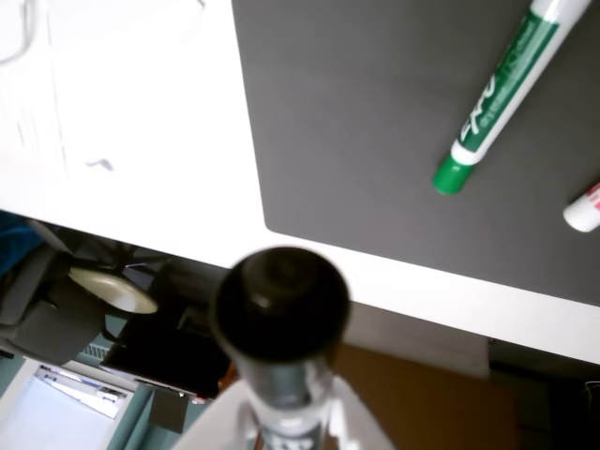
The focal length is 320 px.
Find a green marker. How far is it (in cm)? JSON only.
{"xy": [548, 21], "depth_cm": 11.7}
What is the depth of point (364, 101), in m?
0.183
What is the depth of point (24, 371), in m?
3.085
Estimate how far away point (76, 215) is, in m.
0.418
